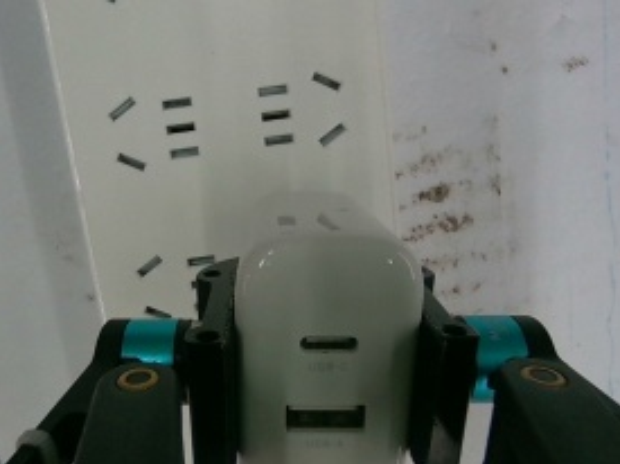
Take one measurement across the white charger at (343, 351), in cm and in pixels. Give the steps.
True size ≈ 3.0 cm
Opposite edges: (240, 351), (415, 351)
Apparent size = 415 - 240 = 175 px
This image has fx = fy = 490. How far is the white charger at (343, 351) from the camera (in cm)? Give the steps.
Depth = focal length · true size / apparent size = 490 · 3.0 / 175 = 8.4 cm
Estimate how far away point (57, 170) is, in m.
0.156
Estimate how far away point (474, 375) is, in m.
0.079
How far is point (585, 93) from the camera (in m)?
0.158
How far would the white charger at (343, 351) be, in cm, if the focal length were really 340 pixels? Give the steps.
Depth = focal length · true size / apparent size = 340 · 3.0 / 175 = 5.8 cm
